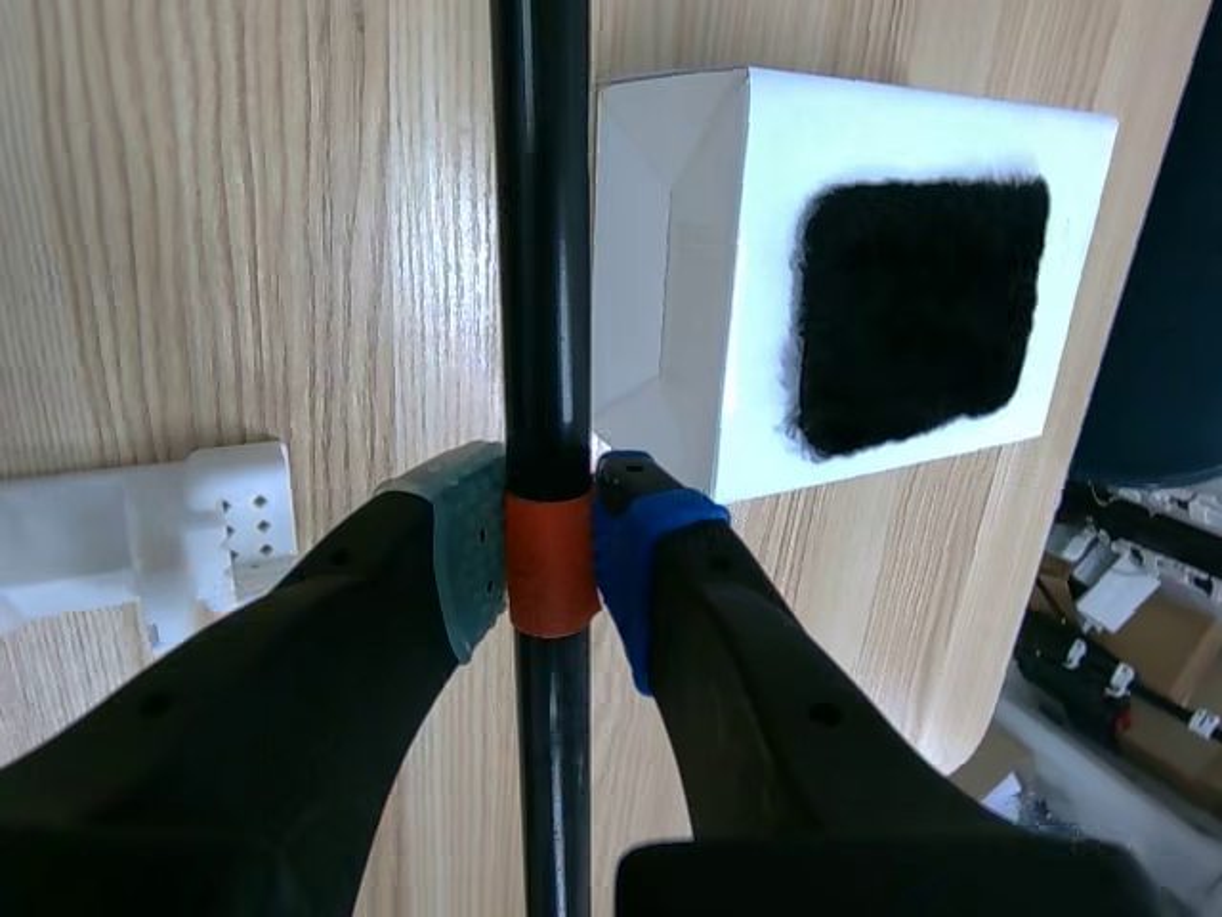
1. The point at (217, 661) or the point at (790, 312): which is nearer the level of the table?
The point at (790, 312).
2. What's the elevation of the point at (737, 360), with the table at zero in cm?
7.9 cm.
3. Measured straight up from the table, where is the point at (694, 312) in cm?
6.3 cm.
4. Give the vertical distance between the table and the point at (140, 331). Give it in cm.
0.0 cm.
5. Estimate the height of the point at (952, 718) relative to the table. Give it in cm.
0.0 cm.
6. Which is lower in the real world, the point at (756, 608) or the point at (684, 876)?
The point at (756, 608).
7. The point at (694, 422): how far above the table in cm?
6.8 cm.
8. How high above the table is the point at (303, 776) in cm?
17.5 cm.
